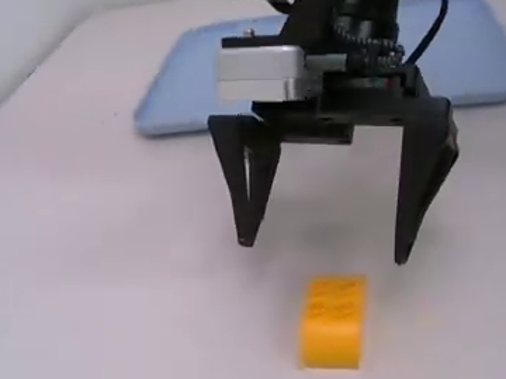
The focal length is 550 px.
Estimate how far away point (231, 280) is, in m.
0.367
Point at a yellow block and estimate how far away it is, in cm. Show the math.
Position in the image: (333, 302)
Endpoints: (328, 368), (335, 277)
Size in the image = √((335 − 328)² + (368 − 277)²) = 91 px
True size ≈ 5.3 cm
Depth = focal length × true size ÷ size in the image = 550 × 5.3 ÷ 91 = 32.0 cm
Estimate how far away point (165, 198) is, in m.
0.451
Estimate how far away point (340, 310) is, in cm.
30.4
